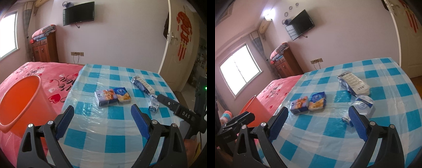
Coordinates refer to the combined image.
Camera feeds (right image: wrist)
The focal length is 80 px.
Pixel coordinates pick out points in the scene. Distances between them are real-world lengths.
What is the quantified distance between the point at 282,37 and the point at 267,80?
158.5 centimetres

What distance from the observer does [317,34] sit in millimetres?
1339

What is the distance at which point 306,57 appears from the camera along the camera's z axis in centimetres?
190.0

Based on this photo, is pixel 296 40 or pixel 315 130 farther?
pixel 296 40

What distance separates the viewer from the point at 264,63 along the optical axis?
2.311 metres

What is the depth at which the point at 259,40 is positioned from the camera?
193.0 cm

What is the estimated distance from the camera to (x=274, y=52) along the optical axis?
1.694 meters

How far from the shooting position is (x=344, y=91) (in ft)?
0.899

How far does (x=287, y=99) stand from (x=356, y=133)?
0.357 meters

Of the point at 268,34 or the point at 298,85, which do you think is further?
the point at 268,34

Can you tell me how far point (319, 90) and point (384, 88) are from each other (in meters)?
0.258

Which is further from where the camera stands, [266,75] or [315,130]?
[266,75]

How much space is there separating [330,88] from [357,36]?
121.5 cm

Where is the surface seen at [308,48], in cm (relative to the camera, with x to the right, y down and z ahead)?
(-25.6, -84.8, 169.0)

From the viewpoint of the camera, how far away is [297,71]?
85.75 inches

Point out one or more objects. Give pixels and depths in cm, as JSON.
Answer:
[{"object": "crumpled wrapper", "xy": [363, 106], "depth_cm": 17.0}, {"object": "table", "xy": [331, 135], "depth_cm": 16.8}, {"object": "boxes", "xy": [299, 105], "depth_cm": 27.7}]

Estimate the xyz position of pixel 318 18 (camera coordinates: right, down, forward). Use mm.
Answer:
(-9, -1214, 1067)

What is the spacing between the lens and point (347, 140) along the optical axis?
0.464 ft
